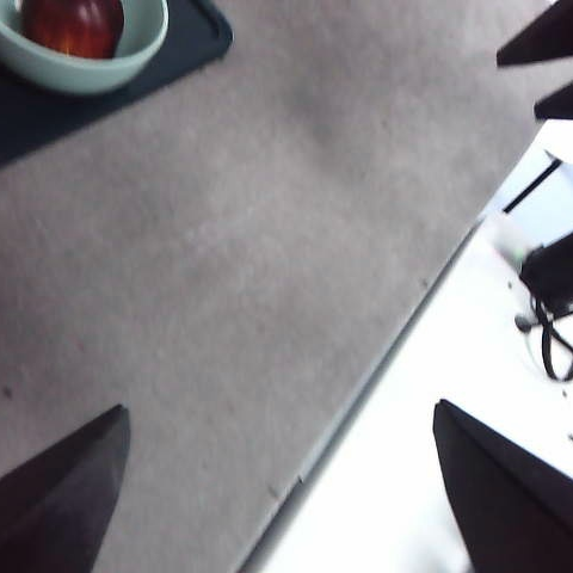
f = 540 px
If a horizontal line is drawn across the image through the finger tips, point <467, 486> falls below it.
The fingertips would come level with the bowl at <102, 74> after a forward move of 23.9 cm.
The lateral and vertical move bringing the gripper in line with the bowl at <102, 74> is 10.8 cm to the left and 7.6 cm up.
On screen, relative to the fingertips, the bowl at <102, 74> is higher.
